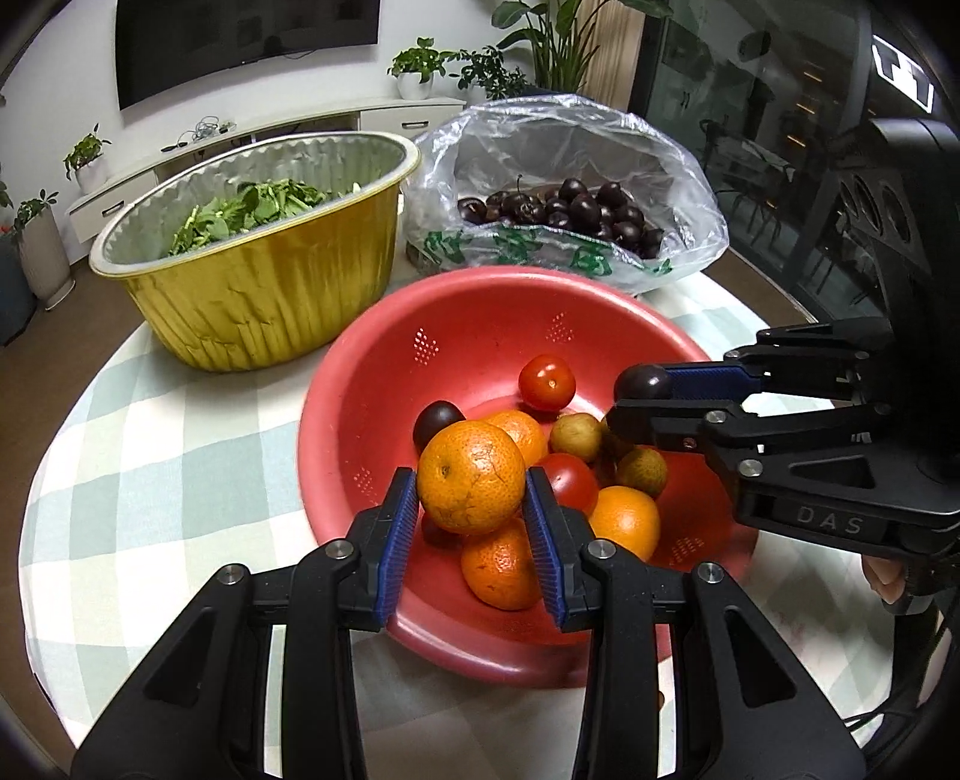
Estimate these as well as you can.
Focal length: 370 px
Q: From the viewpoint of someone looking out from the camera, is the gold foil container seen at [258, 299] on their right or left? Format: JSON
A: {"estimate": "left"}
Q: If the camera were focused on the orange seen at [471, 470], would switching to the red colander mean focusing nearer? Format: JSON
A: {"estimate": "no"}
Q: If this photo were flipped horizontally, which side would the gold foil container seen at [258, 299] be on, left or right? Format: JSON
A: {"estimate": "right"}
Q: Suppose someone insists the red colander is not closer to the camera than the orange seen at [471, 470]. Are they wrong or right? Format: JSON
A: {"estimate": "right"}
